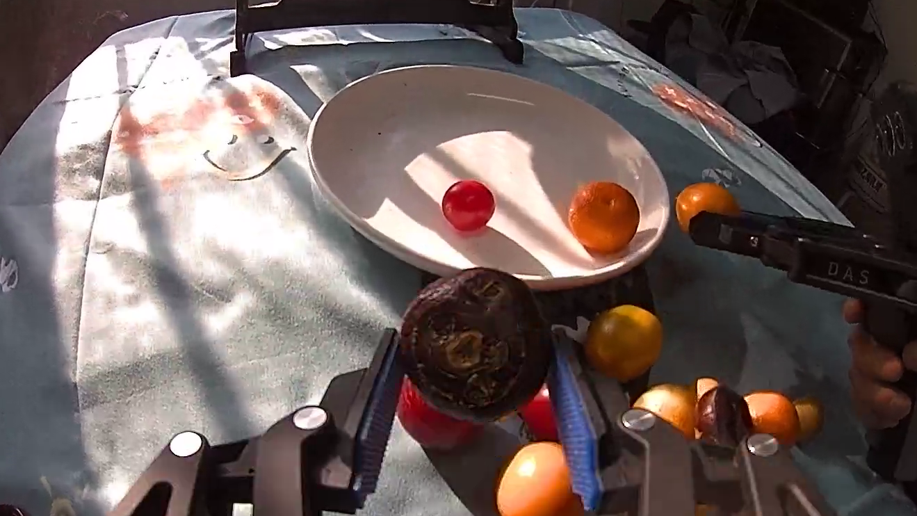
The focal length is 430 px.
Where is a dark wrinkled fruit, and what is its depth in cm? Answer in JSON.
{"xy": [475, 345], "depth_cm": 10.7}
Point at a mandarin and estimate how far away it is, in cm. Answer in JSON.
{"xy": [603, 217], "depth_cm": 25.1}
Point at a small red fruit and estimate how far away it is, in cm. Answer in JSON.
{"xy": [467, 204], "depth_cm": 24.7}
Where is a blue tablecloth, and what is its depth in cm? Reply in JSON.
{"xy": [194, 275], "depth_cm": 19.9}
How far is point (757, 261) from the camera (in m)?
0.30
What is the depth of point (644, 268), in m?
0.28
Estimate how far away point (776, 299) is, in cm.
27.1
